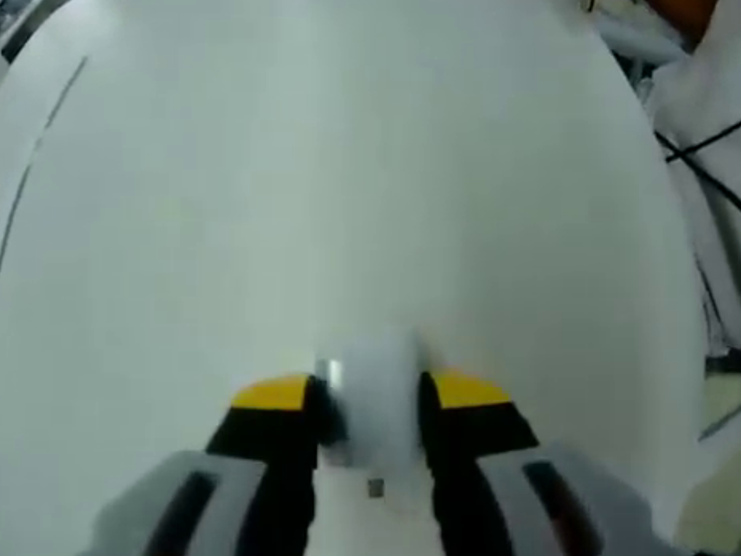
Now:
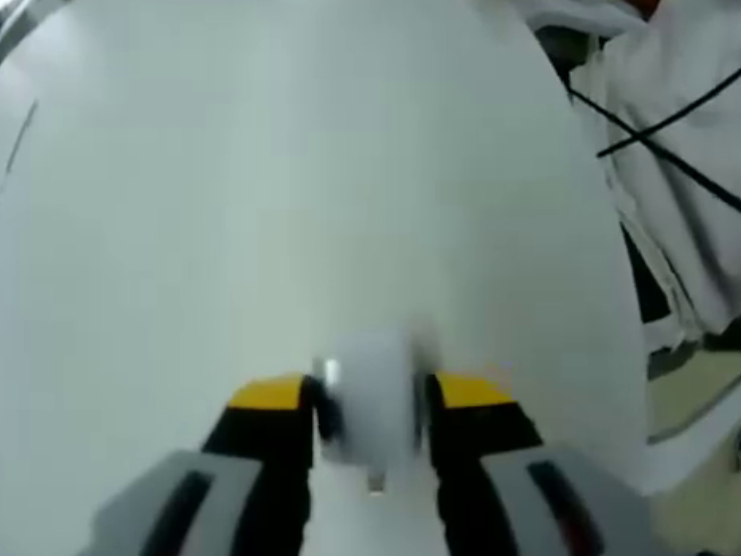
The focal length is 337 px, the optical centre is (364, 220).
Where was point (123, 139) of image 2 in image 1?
[206, 97]
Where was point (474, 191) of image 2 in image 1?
[577, 184]
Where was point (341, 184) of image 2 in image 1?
[466, 163]
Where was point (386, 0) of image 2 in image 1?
[480, 3]
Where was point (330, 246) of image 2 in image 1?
[459, 220]
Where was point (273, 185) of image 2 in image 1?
[396, 157]
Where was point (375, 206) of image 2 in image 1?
[498, 187]
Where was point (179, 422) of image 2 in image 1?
hidden
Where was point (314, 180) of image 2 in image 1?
[439, 157]
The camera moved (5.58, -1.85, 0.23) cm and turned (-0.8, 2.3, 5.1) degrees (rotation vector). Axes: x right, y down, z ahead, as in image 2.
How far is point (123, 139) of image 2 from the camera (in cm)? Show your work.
Same point in image 1: (206, 97)
Lens distortion: too large to triangulate
Depth ≈ 20.5 cm
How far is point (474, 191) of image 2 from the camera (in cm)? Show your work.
Same point in image 1: (577, 184)
Lens distortion: too large to triangulate
Depth ≈ 16.2 cm
